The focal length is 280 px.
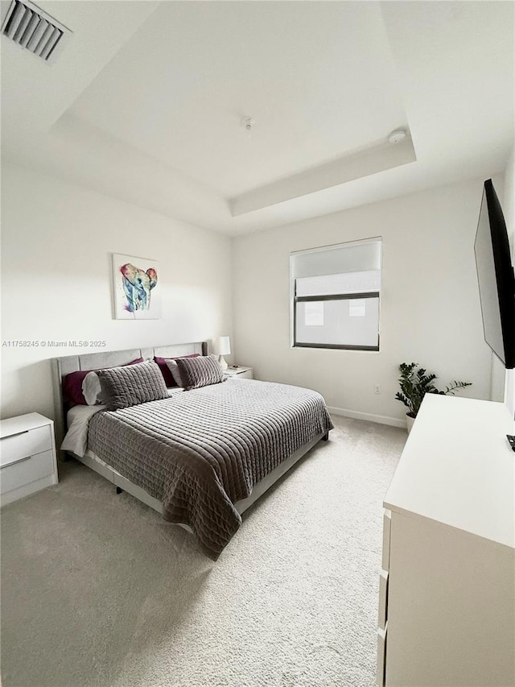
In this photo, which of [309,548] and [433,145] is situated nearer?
[309,548]

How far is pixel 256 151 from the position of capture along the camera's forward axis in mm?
2518

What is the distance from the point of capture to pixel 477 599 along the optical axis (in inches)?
28.3

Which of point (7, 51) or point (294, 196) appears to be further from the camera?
point (294, 196)

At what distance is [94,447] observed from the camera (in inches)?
88.5

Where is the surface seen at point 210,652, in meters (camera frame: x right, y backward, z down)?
(-0.19, -1.14, 1.25)

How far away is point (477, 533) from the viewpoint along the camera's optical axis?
27.6 inches

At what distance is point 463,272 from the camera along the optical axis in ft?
9.16

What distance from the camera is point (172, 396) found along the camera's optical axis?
2768mm

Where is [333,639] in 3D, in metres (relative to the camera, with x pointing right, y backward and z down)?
(0.32, -1.18, 1.24)

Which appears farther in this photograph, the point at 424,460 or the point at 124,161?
the point at 124,161

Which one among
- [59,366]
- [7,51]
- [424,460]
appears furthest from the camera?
[59,366]

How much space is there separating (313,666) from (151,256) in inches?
140

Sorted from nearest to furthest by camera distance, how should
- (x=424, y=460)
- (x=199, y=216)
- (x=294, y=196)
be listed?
(x=424, y=460) → (x=294, y=196) → (x=199, y=216)

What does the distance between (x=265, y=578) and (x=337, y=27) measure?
2850mm

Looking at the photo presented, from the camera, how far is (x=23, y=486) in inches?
82.2

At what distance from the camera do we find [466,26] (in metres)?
1.24

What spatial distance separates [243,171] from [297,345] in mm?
2281

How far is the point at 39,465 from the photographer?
2.15m

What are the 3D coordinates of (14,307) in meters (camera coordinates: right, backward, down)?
(-2.05, -2.38, -0.31)

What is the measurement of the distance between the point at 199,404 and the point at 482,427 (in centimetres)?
198

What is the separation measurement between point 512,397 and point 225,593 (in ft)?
5.98

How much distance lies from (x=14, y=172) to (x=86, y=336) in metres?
1.47
